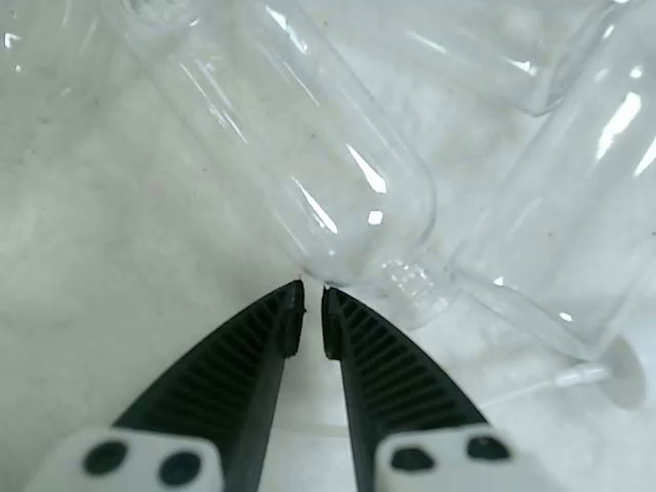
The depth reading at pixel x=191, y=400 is 90 millimetres.
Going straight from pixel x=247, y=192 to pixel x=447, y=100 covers 70 millimetres.
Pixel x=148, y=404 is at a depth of 87 millimetres.
